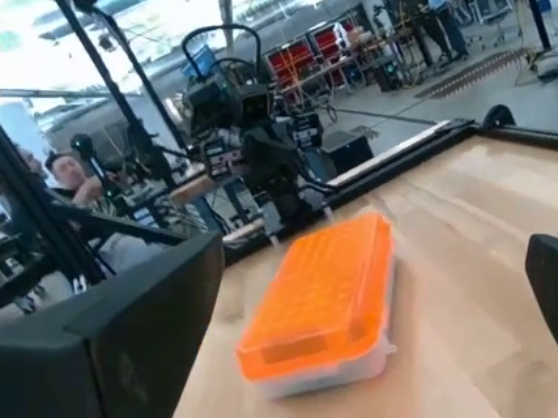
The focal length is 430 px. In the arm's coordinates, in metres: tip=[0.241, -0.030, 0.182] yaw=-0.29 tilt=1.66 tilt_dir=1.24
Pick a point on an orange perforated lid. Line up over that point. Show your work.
Orange perforated lid: at (318, 321)
Spot straight below the gripper: below the image
Error right in the image ~ -0.096 m
Error up in the image ~ 0.218 m
Image right, in the arm's axes = (cos(yaw), sin(yaw)) = (cos(-0.29), sin(-0.29)) = (0.958, -0.286)
Image up, in the arm's axes = (-sin(yaw), cos(yaw)) = (0.286, 0.958)
Move = error right * image right + error up * image up = -0.096 * (0.958, -0.286) + 0.218 * (0.286, 0.958) = (-0.030, 0.236) m
New position = tip + move = (0.241, -0.030) + (-0.030, 0.236) = (0.211, 0.206) m
Length of the move = sqrt((-0.030)**2 + 0.236**2) = 0.238 m
Lined up to begin with (within 0.02 m)? 0.238 >= 0.02, so no
